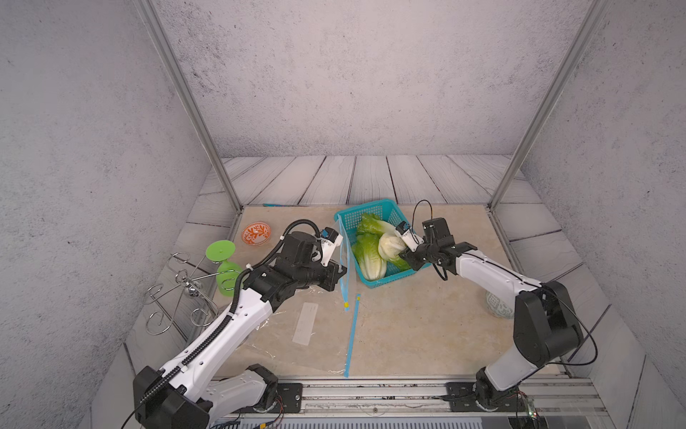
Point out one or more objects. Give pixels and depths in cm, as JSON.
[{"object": "metal wire cup rack", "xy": [188, 280], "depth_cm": 64.7}, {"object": "orange patterned bowl", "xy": [254, 233], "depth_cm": 110.0}]
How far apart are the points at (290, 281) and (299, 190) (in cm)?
73.3
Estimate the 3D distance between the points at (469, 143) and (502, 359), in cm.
76.8
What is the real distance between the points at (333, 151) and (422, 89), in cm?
38.4
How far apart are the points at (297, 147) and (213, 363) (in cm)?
81.6
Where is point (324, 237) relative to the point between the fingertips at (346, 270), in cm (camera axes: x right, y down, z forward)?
-5.2, -9.5, -8.3
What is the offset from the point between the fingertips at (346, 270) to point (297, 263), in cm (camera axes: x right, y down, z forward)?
-10.2, -4.4, -16.8
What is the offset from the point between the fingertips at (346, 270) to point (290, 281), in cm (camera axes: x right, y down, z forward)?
-11.0, -1.1, -19.8
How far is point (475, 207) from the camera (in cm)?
124.4
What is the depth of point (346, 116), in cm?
96.1
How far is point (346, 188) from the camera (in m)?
1.20
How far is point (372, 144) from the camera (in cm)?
104.8
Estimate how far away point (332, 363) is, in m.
0.81
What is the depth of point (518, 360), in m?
0.54
